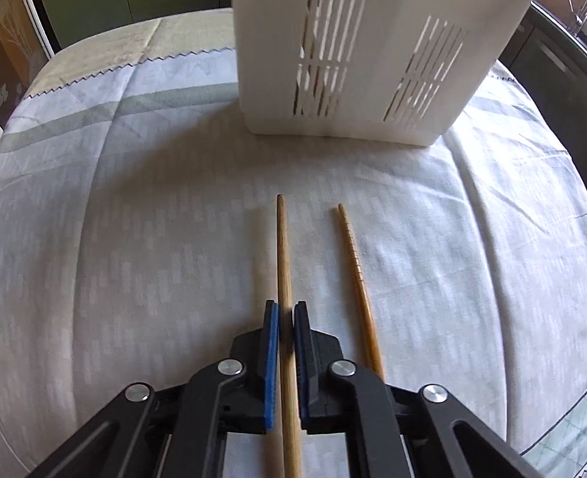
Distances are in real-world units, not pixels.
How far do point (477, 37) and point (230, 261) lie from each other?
16.6 centimetres

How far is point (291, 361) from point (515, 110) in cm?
33.1

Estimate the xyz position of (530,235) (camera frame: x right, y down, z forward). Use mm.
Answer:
(176, -3, 167)

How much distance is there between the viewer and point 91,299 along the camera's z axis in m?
0.125

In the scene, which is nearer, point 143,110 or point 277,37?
point 277,37

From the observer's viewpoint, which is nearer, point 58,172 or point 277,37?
point 277,37

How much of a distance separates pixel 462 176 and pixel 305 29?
14.1 cm

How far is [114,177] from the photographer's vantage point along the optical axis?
0.153 metres

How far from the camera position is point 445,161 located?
0.180 metres

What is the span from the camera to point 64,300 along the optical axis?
122 mm

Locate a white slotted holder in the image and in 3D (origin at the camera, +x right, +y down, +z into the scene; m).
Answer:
(383, 44), at (0.042, -0.088, 0.109)

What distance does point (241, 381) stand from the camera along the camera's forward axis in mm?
75

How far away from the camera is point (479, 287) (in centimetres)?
14.7

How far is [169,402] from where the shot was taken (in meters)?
0.068

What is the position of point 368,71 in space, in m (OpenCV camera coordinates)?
(0.038, -0.082, 0.126)

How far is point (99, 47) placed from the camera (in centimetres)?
21.4

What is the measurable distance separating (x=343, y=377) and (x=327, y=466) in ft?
0.243

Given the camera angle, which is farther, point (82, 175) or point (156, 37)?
point (156, 37)

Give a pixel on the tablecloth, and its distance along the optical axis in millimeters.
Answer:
[95,236], 138 millimeters
